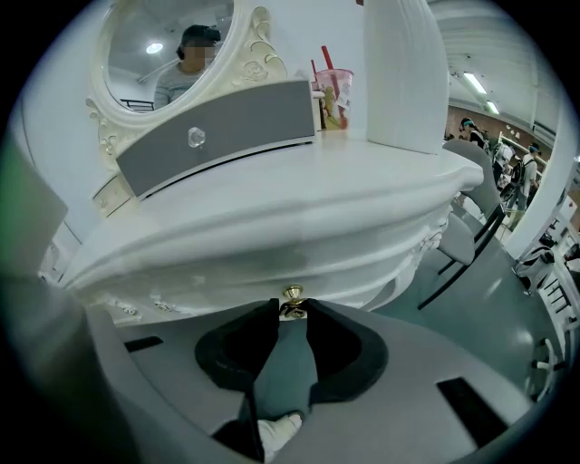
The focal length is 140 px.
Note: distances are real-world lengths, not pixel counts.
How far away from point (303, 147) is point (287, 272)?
122mm

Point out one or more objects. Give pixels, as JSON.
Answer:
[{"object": "small brass-coloured round knob", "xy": [293, 294]}, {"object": "curved white drawer", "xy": [254, 270]}]

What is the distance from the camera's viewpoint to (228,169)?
4.43 inches

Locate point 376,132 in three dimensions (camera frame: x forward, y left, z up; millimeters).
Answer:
(111, -88, 103)

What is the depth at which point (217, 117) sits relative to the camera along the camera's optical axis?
101 mm

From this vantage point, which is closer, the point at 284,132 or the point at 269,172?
the point at 269,172

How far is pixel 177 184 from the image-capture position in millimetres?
122

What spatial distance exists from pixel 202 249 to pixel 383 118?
0.598ft

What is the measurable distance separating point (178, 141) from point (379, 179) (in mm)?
184

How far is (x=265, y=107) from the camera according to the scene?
0.346ft

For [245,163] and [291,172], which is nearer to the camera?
[291,172]

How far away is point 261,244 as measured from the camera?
5.9cm

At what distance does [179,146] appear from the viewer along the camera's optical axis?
10.8cm

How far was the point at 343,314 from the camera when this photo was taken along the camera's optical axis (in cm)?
7.5

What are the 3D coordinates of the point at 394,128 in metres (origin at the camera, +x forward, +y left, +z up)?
(0.093, -0.098, 0.098)

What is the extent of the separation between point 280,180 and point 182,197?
9.0 centimetres

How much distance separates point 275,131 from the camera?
12.3 centimetres
